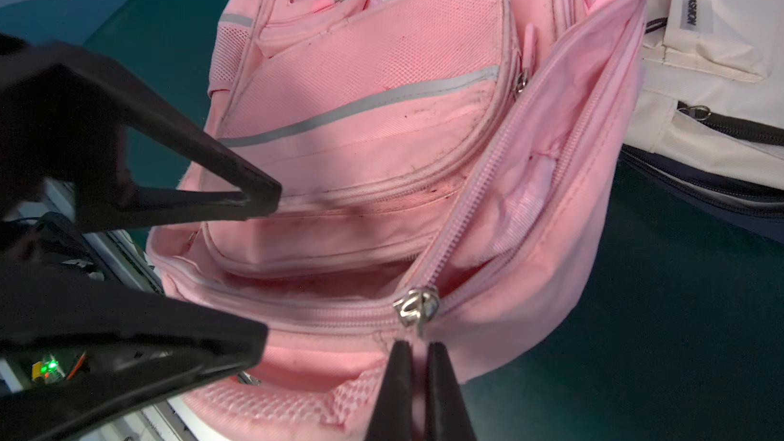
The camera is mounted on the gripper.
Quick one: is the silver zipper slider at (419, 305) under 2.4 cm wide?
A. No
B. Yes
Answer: B
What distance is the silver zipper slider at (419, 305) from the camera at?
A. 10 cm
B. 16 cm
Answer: A
